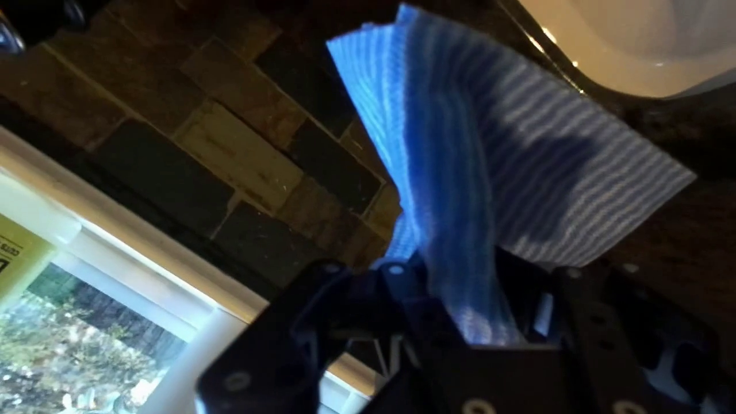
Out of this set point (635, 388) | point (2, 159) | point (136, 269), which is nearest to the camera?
point (635, 388)

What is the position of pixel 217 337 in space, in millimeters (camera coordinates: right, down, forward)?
(-110, 93, 303)

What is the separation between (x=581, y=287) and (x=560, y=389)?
35mm

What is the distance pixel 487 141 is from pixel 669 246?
38.3 centimetres

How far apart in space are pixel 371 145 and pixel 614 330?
0.334 m

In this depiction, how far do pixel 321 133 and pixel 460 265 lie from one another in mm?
276

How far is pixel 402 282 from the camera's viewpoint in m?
0.120

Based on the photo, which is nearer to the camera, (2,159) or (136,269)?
(2,159)

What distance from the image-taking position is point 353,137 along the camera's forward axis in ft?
1.314

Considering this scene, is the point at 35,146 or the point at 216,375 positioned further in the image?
the point at 35,146

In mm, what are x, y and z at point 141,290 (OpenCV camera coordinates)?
(-192, 68, 354)

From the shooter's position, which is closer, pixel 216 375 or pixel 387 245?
pixel 216 375

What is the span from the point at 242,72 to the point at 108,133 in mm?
115

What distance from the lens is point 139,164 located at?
0.305 m

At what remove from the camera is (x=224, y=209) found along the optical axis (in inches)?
12.88

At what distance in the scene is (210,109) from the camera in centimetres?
33.6

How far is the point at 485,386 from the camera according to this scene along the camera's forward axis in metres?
0.075

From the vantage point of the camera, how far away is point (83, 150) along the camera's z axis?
0.290 metres

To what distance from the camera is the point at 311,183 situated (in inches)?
14.54

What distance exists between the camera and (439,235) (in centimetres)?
13.5

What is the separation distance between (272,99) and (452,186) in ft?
0.890

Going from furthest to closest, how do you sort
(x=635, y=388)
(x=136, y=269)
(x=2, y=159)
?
(x=136, y=269) → (x=2, y=159) → (x=635, y=388)

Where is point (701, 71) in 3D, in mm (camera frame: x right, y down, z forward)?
(247, -103, 315)
